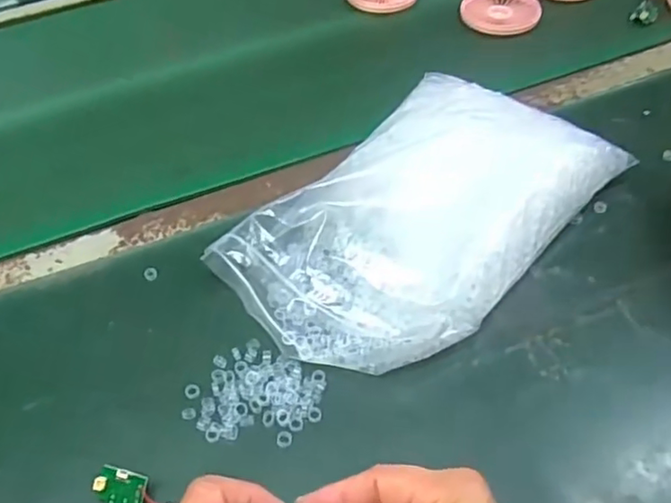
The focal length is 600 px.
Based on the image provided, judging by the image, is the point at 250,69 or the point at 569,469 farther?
the point at 250,69

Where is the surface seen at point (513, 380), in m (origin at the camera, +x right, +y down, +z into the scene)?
(0.121, 0.088, 0.417)

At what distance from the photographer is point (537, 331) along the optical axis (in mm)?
443

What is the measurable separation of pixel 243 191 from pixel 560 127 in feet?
0.881

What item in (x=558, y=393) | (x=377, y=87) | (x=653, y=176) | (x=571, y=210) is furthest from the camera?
(x=377, y=87)

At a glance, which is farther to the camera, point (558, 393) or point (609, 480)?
point (558, 393)

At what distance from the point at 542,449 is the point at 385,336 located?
12.3 centimetres

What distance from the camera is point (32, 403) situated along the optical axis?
1.320ft

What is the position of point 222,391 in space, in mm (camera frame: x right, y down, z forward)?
(-77, 95, 405)

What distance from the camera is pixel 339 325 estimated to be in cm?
43.3

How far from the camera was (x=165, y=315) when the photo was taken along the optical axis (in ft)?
1.479

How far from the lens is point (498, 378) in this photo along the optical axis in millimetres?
418

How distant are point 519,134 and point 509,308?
0.133 meters

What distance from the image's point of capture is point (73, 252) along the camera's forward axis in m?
0.491

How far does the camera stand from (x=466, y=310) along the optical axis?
42.5cm

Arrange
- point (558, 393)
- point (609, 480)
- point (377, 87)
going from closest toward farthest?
point (609, 480) < point (558, 393) < point (377, 87)

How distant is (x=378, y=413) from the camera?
41.9 centimetres

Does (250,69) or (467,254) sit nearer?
(467,254)

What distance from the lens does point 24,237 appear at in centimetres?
51.8

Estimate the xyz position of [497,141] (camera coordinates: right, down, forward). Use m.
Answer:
(0.123, -0.084, 0.464)

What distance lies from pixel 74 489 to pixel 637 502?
1.128 feet

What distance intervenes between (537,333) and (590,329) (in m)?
0.039

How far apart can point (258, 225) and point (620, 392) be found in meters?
0.270
